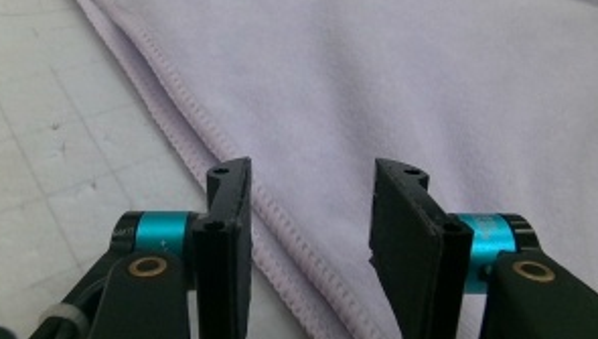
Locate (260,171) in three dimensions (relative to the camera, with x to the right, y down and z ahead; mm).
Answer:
(-12, 1, 139)

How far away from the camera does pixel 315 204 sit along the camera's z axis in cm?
13.7

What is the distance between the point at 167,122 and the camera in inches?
5.85

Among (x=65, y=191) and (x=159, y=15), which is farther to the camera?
(x=159, y=15)

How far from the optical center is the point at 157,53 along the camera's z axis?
0.535ft

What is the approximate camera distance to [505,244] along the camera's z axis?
0.260ft

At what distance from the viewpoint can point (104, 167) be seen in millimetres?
130

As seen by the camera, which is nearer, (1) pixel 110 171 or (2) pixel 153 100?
(1) pixel 110 171

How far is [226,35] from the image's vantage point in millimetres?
186

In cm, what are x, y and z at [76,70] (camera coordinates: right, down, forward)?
(-7.9, -3.5, 15.1)

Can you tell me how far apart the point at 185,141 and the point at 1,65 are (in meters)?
0.07

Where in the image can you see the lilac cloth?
(449, 84)

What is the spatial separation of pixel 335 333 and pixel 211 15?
14.1 cm

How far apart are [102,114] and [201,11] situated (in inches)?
2.91

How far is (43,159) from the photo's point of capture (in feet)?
0.41

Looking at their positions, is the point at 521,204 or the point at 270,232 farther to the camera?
the point at 521,204

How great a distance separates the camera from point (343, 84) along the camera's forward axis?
187mm

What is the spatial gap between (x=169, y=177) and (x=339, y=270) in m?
0.06
